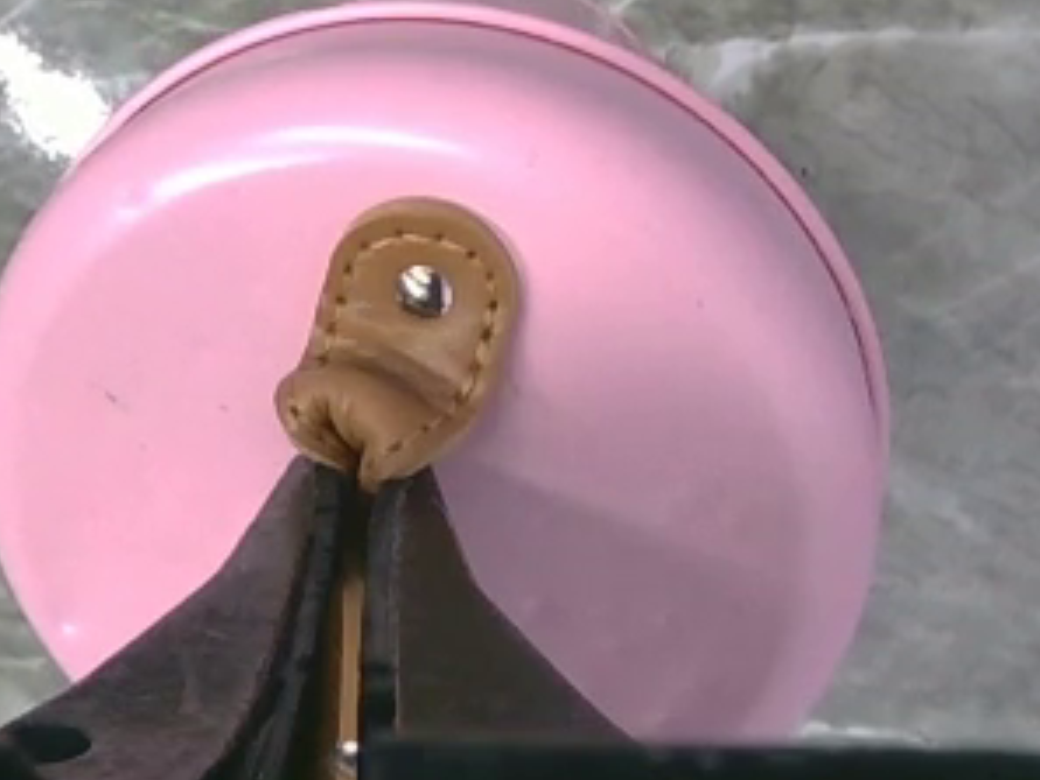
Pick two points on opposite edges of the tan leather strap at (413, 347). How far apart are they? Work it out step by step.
Actual size ≈ 1.9 cm
Edges: (319, 309), (494, 380)
Apparent size = √((494 − 319)² + (380 − 309)²) = 189 px
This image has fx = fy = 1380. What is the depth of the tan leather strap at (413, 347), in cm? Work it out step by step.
Distance from the camera = focal length × actual size ÷ apparent size = 1380 × 1.9 ÷ 189 = 13.9 cm
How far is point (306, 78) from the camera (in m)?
0.140
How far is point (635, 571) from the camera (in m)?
0.151
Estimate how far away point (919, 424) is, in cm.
33.4
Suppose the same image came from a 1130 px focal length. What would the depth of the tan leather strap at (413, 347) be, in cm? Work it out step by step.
Distance from the camera = focal length × actual size ÷ apparent size = 1130 × 1.9 ÷ 189 = 11.4 cm
